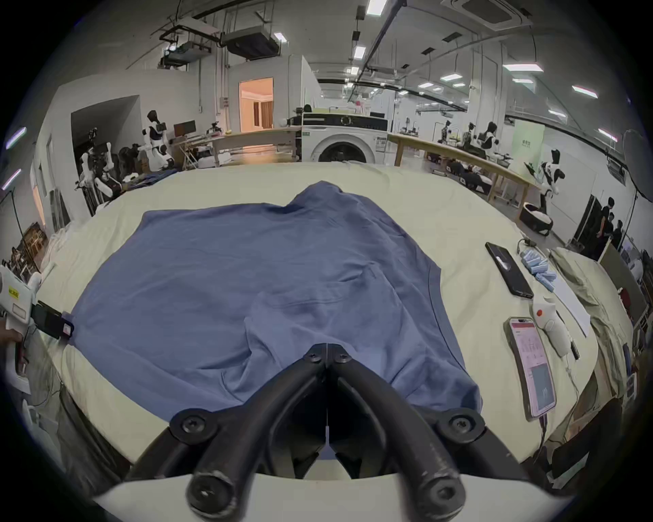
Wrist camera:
Prompt: If I'm looking through this camera, how far away is point x=448, y=399?
Response: Around 13.2 cm

Prompt: Say which is more distant from the camera: point x=445, y=165 or point x=202, y=176.
Response: Point x=445, y=165

Prompt: Range to point x=180, y=270?
Response: Around 25.0 cm

